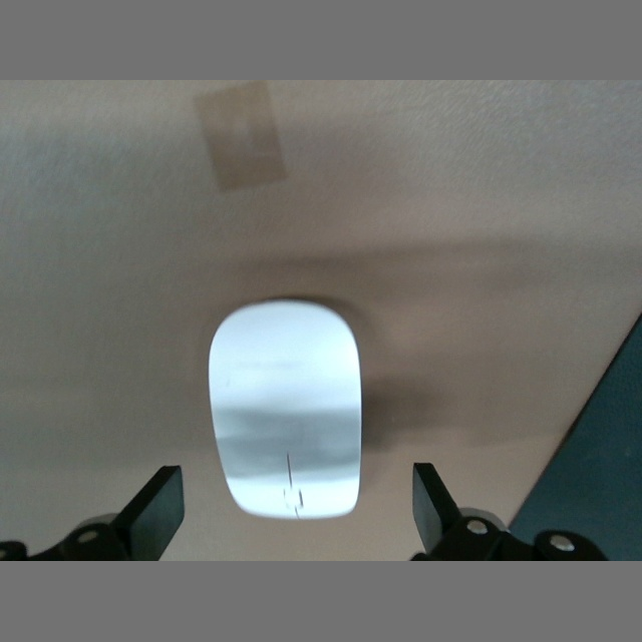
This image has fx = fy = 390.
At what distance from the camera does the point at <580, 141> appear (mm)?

About 127mm.

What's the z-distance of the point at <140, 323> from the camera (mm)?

About 160mm from the camera.

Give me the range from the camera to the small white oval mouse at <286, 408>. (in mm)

Roughly 151mm from the viewpoint.

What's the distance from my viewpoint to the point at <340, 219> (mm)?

It's about 140mm away.

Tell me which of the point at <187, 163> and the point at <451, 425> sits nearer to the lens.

The point at <187, 163> sits closer.

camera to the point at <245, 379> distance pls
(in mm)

That's 149mm.

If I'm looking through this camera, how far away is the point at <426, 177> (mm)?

I'd estimate 133mm.

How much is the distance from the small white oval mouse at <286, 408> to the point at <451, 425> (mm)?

roughly 79mm

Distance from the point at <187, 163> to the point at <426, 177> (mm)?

Close to 83mm.

